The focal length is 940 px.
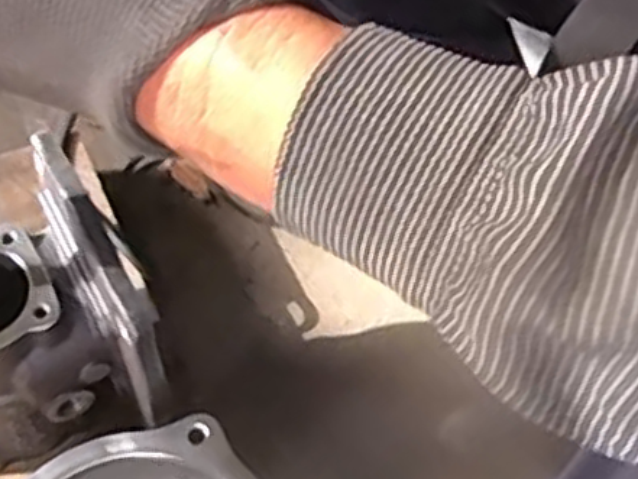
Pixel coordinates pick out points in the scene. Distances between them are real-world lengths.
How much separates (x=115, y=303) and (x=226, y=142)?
0.233 m

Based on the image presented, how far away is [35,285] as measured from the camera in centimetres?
45.8

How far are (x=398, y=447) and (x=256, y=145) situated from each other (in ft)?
1.672

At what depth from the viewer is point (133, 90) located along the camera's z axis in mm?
219

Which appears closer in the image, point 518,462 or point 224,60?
point 224,60

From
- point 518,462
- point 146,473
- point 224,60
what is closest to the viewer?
point 224,60

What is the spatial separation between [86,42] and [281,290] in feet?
1.758

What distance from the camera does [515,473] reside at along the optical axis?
2.216 feet

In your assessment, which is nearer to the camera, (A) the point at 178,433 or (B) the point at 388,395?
(A) the point at 178,433

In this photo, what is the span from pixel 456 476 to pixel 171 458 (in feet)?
0.935

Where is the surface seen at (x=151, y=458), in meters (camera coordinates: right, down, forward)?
(-0.082, 0.107, 0.455)

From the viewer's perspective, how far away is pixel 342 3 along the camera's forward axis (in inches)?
21.69

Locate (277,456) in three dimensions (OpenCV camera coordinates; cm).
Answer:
(-3.1, 15.7, 68.8)

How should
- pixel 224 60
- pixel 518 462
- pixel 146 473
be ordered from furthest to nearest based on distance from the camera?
pixel 518 462 > pixel 146 473 > pixel 224 60

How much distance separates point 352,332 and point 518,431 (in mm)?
137

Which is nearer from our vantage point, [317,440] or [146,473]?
[146,473]

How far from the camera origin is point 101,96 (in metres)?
0.224

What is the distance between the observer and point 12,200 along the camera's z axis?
25.21 inches

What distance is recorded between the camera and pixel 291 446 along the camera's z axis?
2.270 feet

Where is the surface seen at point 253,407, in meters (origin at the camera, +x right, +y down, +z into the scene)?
(-0.049, 0.125, 0.702)

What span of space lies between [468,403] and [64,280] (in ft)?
1.132

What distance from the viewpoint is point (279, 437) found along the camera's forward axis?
69.4cm

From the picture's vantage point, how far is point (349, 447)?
2.272 feet
